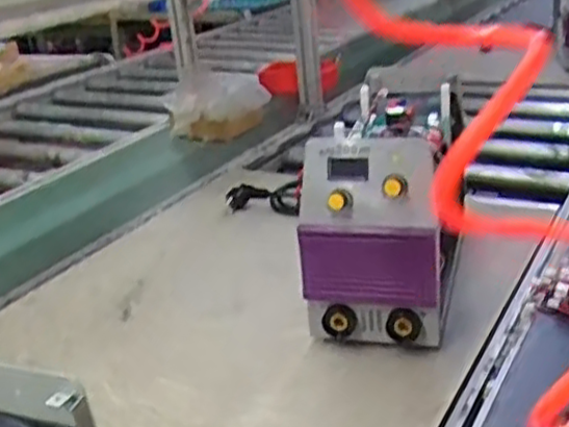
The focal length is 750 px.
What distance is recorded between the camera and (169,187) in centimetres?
147.5

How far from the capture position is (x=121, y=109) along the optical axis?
2082mm

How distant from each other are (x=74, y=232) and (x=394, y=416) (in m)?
0.78

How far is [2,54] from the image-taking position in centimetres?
239.3

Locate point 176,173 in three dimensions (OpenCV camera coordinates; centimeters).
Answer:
(-21.3, -7.9, 147.4)

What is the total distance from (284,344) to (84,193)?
634 millimetres

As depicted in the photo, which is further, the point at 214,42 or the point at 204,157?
the point at 214,42

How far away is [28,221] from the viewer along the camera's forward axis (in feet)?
4.17

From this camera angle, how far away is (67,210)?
52.90 inches

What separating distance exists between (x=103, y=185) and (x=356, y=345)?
2.317ft

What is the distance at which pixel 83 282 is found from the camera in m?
1.00

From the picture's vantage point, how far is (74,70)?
7.325ft

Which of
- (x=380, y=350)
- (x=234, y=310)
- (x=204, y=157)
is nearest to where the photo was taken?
(x=380, y=350)

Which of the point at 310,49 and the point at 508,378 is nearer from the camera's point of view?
the point at 508,378

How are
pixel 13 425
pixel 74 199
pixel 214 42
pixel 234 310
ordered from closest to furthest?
pixel 13 425 → pixel 234 310 → pixel 74 199 → pixel 214 42

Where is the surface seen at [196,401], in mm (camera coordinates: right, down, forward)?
(-93, 198, 791)

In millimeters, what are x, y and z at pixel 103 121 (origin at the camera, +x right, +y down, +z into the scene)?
(-506, -257, 2094)

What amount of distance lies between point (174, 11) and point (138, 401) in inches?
44.59

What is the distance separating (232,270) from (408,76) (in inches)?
13.88

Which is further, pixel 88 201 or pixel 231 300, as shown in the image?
pixel 88 201

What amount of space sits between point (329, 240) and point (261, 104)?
2.953 feet

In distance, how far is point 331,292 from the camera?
825 mm

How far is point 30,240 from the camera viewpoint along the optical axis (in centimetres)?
125.0
